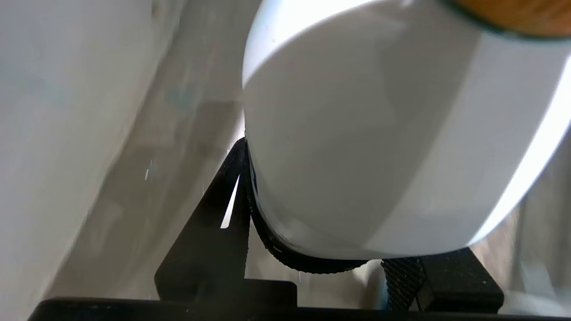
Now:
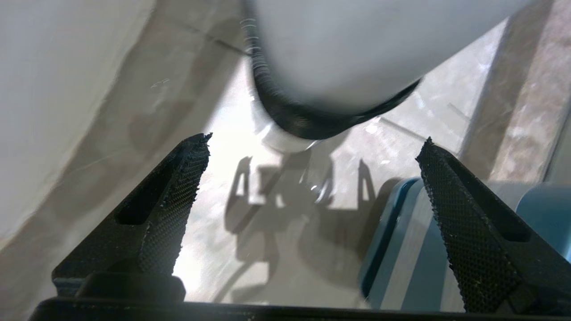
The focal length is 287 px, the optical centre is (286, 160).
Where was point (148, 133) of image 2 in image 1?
[133, 244]
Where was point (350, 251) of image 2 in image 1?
out of view
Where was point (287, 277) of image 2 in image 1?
out of view
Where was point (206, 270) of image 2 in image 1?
out of view
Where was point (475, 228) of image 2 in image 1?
on the gripper
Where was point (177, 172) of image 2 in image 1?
on the gripper
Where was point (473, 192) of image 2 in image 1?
on the gripper
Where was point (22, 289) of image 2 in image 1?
out of view
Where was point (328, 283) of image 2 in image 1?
out of view
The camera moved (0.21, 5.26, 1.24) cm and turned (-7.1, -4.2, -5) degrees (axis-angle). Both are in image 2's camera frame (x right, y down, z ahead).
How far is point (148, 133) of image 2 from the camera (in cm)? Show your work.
In image 1: (133, 244)
Lens distortion: small
Corrected for the turn = (133, 244) rotated by (7.1, 4.2, 5) degrees = (158, 193)
Disparity in y = 193 - 133 = 60 px
Pixels from centre = 193 - 160 = 33 px
Depth = (focal length * move down - pixels from centre * move ahead) / disparity = (287 * 5.26 - 33 * 1.24) / 60 = (1509.62 - 40.92) / 60 = 1468.7 / 60 = 24.5 cm
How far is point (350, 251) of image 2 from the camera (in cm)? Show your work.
In image 1: out of view, so can't triangulate
Depth by eye ≈ 24.7 cm
